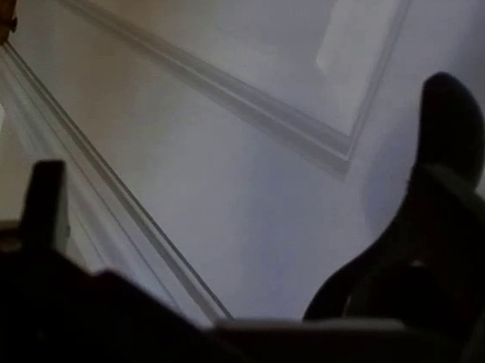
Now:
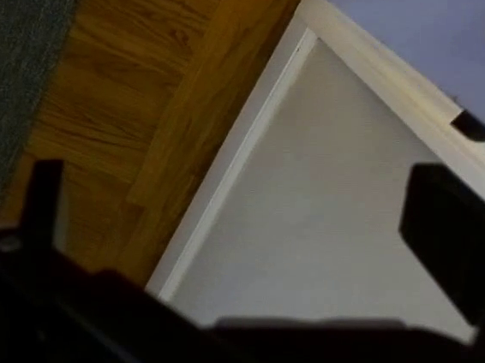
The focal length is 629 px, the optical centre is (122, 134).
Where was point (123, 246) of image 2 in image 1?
out of view
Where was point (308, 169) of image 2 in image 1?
hidden
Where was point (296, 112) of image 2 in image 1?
out of view
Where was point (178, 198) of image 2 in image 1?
out of view
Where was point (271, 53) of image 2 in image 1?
out of view
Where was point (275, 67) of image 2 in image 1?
out of view
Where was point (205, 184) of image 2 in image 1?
out of view
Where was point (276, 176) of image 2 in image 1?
out of view
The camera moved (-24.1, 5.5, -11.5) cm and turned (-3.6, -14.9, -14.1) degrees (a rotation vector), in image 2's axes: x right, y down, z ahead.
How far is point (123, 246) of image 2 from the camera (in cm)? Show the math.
In image 1: out of view, so can't triangulate
Depth ≈ 143.3 cm
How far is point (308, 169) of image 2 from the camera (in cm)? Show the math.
In image 1: hidden, so can't triangulate
Depth ≈ 94.7 cm
